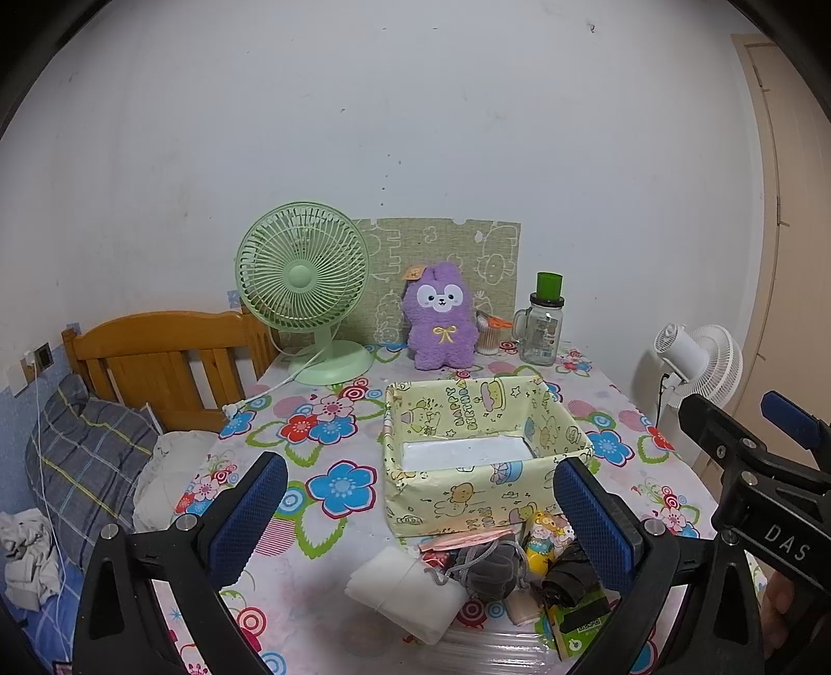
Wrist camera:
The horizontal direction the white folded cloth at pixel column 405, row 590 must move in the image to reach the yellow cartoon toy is right.
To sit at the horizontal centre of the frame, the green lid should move left.
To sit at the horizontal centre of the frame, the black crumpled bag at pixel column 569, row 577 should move left.
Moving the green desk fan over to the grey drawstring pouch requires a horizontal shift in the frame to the right.
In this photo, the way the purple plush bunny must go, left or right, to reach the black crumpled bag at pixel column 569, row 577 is right.
